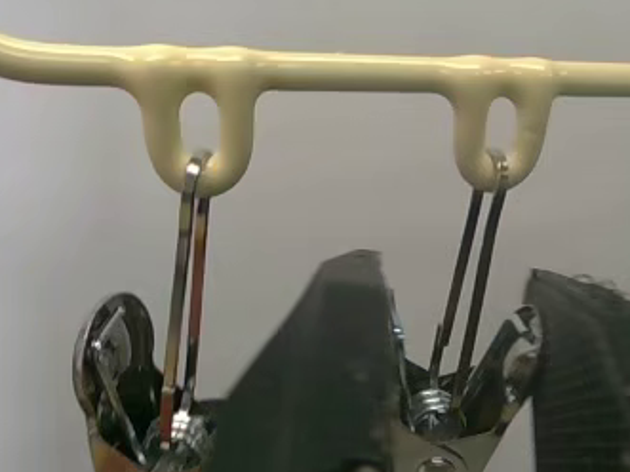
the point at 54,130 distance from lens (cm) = 63.8
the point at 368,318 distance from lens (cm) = 8.0
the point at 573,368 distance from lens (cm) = 7.8
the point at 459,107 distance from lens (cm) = 13.2
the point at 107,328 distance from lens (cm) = 18.3
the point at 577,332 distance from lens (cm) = 8.1
